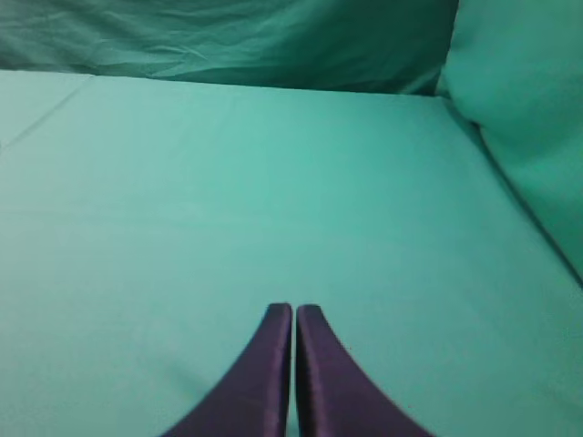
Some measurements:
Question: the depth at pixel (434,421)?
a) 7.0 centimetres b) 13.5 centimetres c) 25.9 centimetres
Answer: c

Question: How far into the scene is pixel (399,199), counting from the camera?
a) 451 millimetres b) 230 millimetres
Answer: a

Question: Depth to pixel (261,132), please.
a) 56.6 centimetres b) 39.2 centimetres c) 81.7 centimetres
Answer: a

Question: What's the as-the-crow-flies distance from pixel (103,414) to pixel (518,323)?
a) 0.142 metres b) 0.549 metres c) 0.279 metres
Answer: c

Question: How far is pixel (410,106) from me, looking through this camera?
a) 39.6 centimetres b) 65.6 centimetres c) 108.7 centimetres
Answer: b

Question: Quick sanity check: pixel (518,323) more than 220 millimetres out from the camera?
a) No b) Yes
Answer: b

